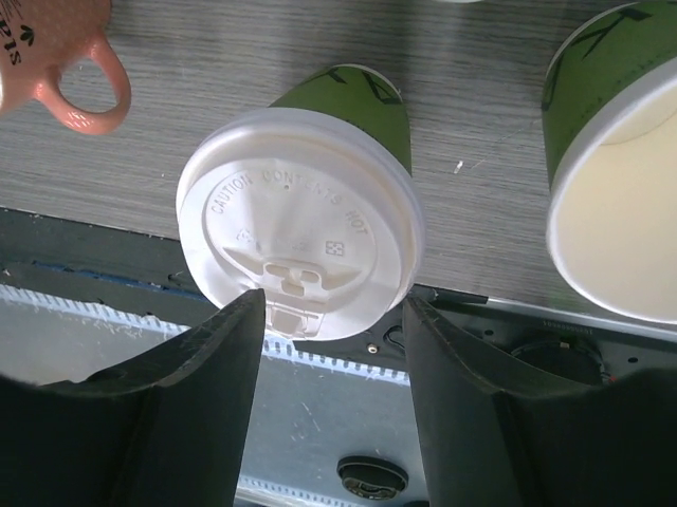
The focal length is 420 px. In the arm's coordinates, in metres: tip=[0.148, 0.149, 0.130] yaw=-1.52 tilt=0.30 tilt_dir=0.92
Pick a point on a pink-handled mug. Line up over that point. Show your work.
Pink-handled mug: pixel (46, 34)
Where the gripper would land: (332, 302)
Offset right in the picture ≈ -0.134 m
Offset up in the picture ≈ 0.072 m
Picture right, in the arm's axes = (cos(yaw), sin(yaw)) = (cos(-1.52), sin(-1.52)) = (0.051, -0.999)
Picture up, in the arm's axes = (-sin(yaw), cos(yaw)) = (0.999, 0.051)
Move = offset right * picture right + offset up * picture up = -0.134 * (0.051, -0.999) + 0.072 * (0.999, 0.051) = (0.065, 0.138) m
Goal = tip + move = (0.148, 0.149) + (0.065, 0.138) = (0.213, 0.287) m
Distance to move = sqrt(0.065^2 + 0.138^2) = 0.153 m
Lined up already (within 0.02 m)? 0.153 >= 0.02, so no
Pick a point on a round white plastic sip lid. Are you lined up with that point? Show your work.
Round white plastic sip lid: pixel (297, 208)
Where the gripper would land: (332, 302)
Offset right in the picture ≈ -0.011 m
Offset up in the picture ≈ 0.040 m
Picture right, in the arm's axes = (cos(yaw), sin(yaw)) = (cos(-1.52), sin(-1.52)) = (0.051, -0.999)
Picture up, in the arm's axes = (-sin(yaw), cos(yaw)) = (0.999, 0.051)
Move = offset right * picture right + offset up * picture up = -0.011 * (0.051, -0.999) + 0.040 * (0.999, 0.051) = (0.039, 0.013) m
Goal = tip + move = (0.148, 0.149) + (0.039, 0.013) = (0.187, 0.162) m
Distance to move = sqrt(0.039^2 + 0.013^2) = 0.041 m
Lined up (within 0.02 m)? 0.041 >= 0.02, so no
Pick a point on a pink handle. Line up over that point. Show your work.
Pink handle: pixel (88, 121)
Where the gripper would land: (332, 302)
Offset right in the picture ≈ -0.122 m
Offset up in the picture ≈ 0.038 m
Picture right, in the arm's axes = (cos(yaw), sin(yaw)) = (cos(-1.52), sin(-1.52)) = (0.051, -0.999)
Picture up, in the arm's axes = (-sin(yaw), cos(yaw)) = (0.999, 0.051)
Move = offset right * picture right + offset up * picture up = -0.122 * (0.051, -0.999) + 0.038 * (0.999, 0.051) = (0.032, 0.124) m
Goal = tip + move = (0.148, 0.149) + (0.032, 0.124) = (0.180, 0.273) m
Distance to move = sqrt(0.032^2 + 0.124^2) = 0.128 m
Lined up already (within 0.02 m)? 0.128 >= 0.02, so no
